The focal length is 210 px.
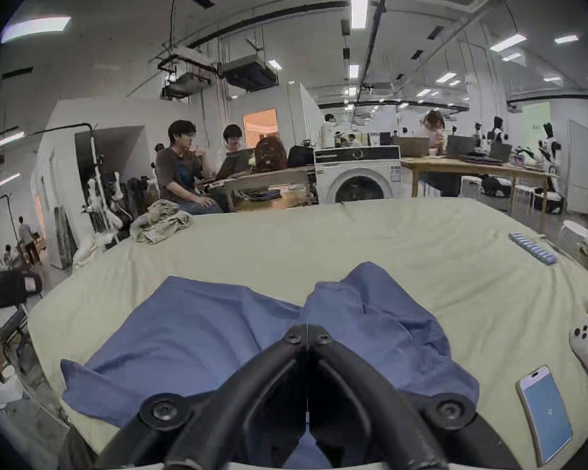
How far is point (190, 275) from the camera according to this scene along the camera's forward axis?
1.693ft

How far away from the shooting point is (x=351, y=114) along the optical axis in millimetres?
7008

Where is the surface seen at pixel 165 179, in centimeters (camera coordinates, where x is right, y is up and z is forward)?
(-106.8, 46.2, 146.8)

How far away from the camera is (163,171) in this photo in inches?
57.32

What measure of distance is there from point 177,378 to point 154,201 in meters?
5.142

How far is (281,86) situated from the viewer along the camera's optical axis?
5.223 meters

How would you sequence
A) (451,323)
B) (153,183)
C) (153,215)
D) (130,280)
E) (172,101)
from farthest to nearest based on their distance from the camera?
(172,101), (153,183), (153,215), (130,280), (451,323)

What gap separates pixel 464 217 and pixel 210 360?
0.893 meters

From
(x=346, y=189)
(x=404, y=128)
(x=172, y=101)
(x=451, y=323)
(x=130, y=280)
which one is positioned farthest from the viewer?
(x=404, y=128)

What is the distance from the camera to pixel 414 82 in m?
5.800

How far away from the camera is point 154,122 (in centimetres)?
393.8

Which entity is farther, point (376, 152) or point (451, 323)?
point (376, 152)

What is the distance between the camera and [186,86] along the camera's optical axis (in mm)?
4212

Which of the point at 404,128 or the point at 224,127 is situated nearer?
the point at 224,127

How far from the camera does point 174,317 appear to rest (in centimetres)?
35.2

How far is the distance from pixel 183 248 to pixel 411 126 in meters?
8.688

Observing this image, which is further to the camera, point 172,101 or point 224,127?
point 224,127

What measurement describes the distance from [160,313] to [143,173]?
535.8 cm

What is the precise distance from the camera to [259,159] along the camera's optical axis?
1.441 meters

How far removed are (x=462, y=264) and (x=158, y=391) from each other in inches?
24.71

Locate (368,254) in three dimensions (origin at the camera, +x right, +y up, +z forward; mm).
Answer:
(186, -48, 489)

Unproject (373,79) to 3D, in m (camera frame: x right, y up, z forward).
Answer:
(3.018, 6.145, 6.203)

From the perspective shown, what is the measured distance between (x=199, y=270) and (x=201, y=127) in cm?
644.7
